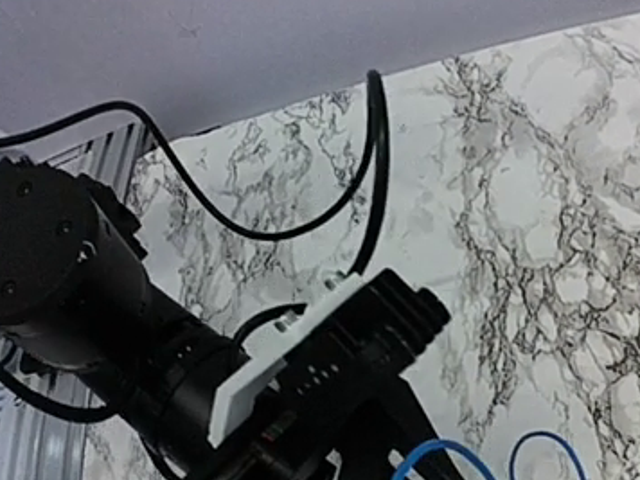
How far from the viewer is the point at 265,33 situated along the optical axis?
2.066 ft

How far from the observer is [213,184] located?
1.879ft

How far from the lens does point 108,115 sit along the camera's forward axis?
707 mm

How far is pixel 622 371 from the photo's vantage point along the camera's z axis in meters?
0.329

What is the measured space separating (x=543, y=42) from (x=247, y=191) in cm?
31.6

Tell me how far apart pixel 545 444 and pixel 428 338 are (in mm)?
202

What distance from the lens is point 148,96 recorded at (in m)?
0.676

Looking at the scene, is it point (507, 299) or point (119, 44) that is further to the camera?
point (119, 44)

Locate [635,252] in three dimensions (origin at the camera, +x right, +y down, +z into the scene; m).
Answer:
(0.209, 0.008, 0.376)

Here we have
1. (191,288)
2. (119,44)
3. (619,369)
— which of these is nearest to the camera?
(619,369)

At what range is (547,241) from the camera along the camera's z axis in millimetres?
407

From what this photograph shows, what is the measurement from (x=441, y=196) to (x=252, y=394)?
0.980ft

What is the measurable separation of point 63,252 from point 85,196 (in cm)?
2.1

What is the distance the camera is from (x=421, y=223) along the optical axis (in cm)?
45.6

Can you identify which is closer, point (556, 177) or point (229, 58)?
point (556, 177)

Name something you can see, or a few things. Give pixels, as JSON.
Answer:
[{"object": "blue cable", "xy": [551, 437]}]

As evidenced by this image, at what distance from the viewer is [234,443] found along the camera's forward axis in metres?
0.209

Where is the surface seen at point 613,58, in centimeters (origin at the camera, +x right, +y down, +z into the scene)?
(26.5, -16.9, 50.7)
